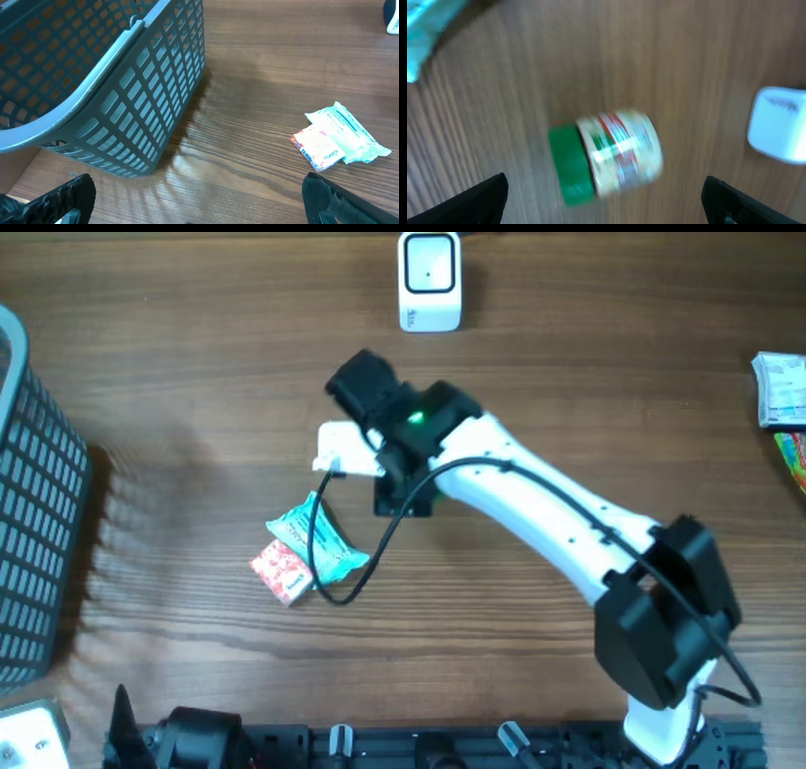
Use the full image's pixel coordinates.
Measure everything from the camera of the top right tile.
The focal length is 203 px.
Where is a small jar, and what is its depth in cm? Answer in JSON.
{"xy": [609, 160], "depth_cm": 15.1}
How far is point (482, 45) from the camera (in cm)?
15.5
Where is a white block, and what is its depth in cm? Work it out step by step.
Location: (778, 134)
Edge pixels: (776, 86), (776, 159)
Size in the image = 159 − 86 = 73 px
Actual size ≈ 9.2 cm
Depth = focal length × actual size / size in the image = 203 × 9.2 / 73 = 25.6 cm
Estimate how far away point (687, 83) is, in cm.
22.8
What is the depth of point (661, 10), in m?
0.191
